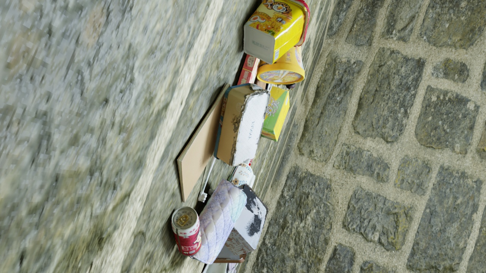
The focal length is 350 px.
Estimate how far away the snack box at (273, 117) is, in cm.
128.9
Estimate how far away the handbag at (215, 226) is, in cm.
84.8
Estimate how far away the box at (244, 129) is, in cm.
73.2
